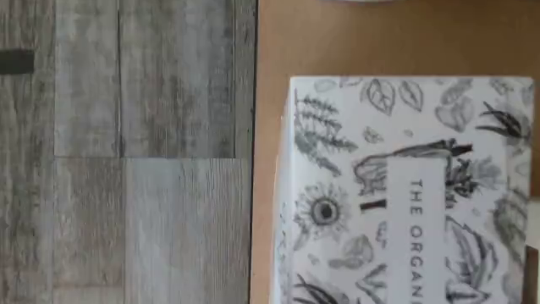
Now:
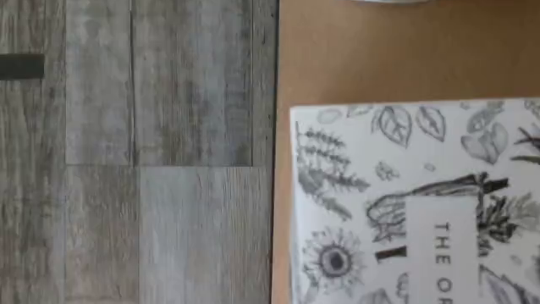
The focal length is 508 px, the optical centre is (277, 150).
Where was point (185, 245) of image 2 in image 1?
[170, 234]
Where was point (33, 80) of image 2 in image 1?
[23, 75]
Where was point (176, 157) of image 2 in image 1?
[161, 149]
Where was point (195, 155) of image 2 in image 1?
[179, 147]
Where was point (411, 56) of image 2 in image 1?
[382, 51]
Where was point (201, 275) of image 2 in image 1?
[184, 262]
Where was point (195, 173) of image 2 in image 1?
[180, 164]
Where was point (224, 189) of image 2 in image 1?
[208, 179]
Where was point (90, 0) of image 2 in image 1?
out of view
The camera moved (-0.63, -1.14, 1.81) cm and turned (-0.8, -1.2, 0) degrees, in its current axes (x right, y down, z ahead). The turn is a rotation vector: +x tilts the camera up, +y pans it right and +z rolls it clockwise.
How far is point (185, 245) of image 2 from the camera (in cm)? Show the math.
In image 1: (170, 234)
Lens distortion: small
With the camera's turn undone = (170, 234) rotated by (0.8, 1.2, 0) degrees = (181, 226)
Shift in y = 226 - 245 = -19 px
Pixels from centre = 226 - 150 = 76 px
Depth = (focal length · move down - pixels from centre · move ahead) / shift = (508 · (-1.14) - 76 · 1.81) / (-19) = (-579.12 - 137.56) / (-19) = -716.68 / (-19) = 37.7 cm
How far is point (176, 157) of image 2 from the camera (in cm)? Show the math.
In image 1: (161, 149)
Lens distortion: small
With the camera's turn undone = (161, 149) rotated by (0.8, 1.2, 0) degrees = (172, 142)
Shift in y = 142 - 157 = -15 px
Pixels from centre = 142 - 150 = -8 px
Depth = (focal length · move down - pixels from centre · move ahead) / shift = (508 · (-1.14) - (-8) · 1.81) / (-15) = (-579.12 - (-14.48)) / (-15) = -564.64 / (-15) = 37.6 cm
